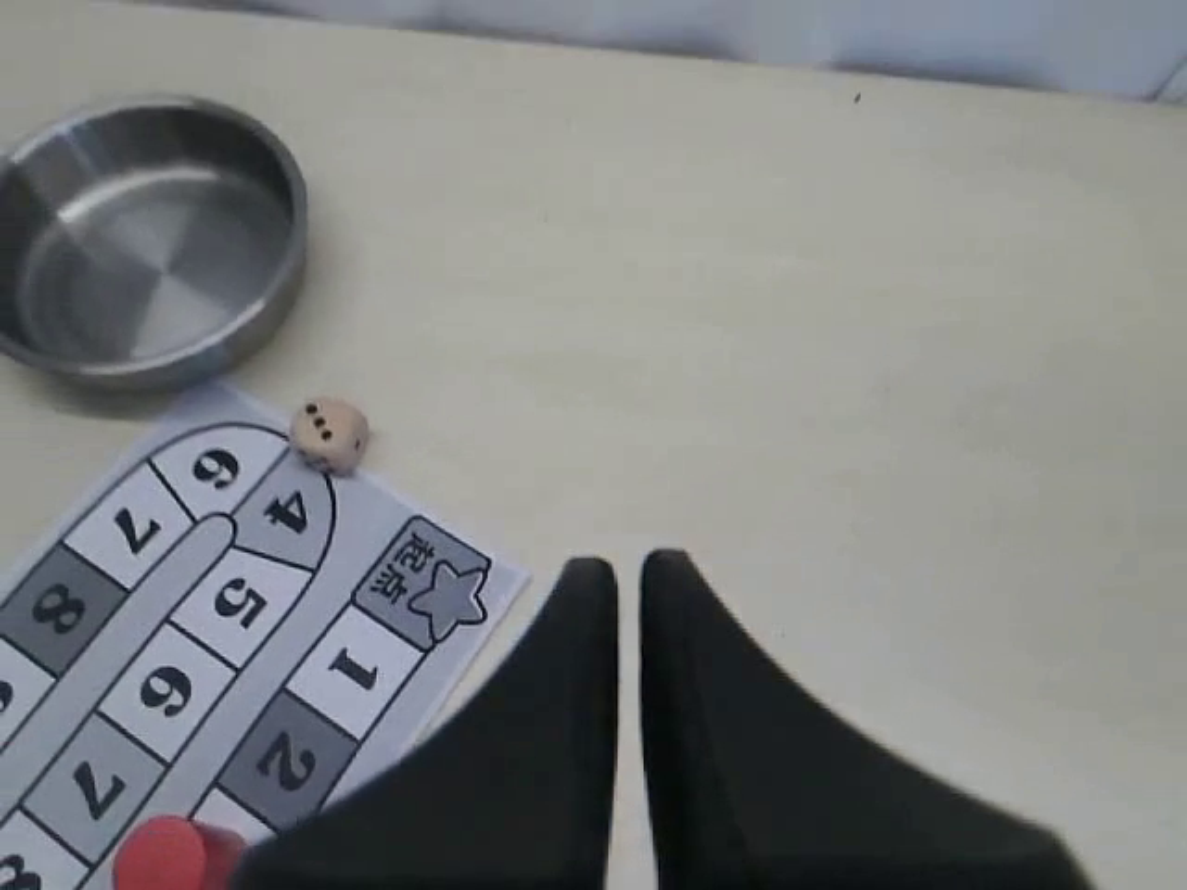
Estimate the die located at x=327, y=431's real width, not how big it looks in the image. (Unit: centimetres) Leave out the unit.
3.8
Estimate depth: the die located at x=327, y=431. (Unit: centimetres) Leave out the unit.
44.8
